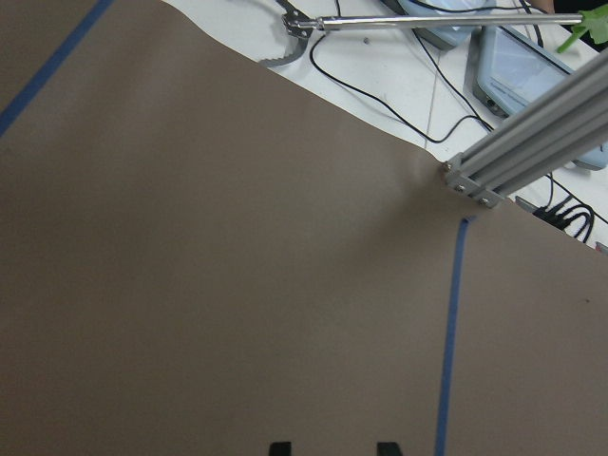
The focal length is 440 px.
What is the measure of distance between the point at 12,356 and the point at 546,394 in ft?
1.462

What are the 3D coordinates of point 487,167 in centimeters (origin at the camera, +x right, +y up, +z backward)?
(18.2, 6.3, -43.9)

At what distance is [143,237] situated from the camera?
32.0 cm

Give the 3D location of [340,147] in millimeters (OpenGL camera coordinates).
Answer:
(36, 82, -435)

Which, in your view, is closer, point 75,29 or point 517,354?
point 75,29

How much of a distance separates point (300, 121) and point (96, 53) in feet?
0.601

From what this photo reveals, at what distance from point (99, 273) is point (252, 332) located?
0.114 metres

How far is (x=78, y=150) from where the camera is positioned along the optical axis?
324mm

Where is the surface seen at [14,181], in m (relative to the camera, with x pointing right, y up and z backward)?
(-0.196, 0.033, -0.298)

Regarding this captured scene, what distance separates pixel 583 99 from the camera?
1.155 ft

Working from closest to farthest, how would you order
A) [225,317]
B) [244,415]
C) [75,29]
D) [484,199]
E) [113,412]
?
1. [113,412]
2. [244,415]
3. [225,317]
4. [75,29]
5. [484,199]

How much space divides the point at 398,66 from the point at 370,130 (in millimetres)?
296

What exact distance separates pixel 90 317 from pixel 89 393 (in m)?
0.047

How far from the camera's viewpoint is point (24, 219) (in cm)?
29.1

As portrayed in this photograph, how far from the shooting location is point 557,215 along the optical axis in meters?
0.636

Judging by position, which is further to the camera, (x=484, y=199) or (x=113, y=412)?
(x=484, y=199)

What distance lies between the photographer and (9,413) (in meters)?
0.249

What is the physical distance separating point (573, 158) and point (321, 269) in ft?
0.825

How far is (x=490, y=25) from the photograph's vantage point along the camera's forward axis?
775mm

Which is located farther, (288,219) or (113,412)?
(288,219)

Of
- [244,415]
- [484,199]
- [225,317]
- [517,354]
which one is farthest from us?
[484,199]

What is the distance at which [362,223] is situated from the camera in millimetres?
410

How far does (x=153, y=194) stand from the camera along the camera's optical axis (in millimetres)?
336
